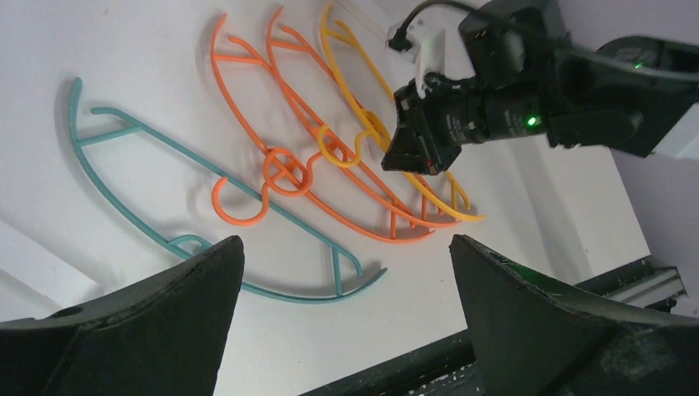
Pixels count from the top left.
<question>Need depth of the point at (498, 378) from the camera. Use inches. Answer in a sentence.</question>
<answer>The point at (498, 378) appears at a camera distance of 4.1 inches.</answer>
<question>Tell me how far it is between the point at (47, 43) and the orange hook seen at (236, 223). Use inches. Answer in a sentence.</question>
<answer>distance from the point at (47, 43) to the orange hook seen at (236, 223) is roughly 10.4 inches</answer>
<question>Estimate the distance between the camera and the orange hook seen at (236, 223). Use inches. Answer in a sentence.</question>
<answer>From the lens, the orange hook seen at (236, 223) is about 14.3 inches away.</answer>
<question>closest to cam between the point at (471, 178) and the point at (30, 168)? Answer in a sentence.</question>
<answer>From the camera's viewpoint, the closer of the point at (471, 178) and the point at (30, 168) is the point at (30, 168).</answer>
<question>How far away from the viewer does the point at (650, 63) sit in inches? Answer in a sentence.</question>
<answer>From where the picture was taken, the point at (650, 63) is about 9.9 inches away.</answer>
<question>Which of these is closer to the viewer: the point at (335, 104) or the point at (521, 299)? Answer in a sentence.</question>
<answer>Of the point at (335, 104) and the point at (521, 299), the shallower in depth is the point at (521, 299).</answer>
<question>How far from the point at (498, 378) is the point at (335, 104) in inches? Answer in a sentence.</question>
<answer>Measured in 3D, the distance from the point at (335, 104) to the point at (498, 378) is 16.5 inches.</answer>
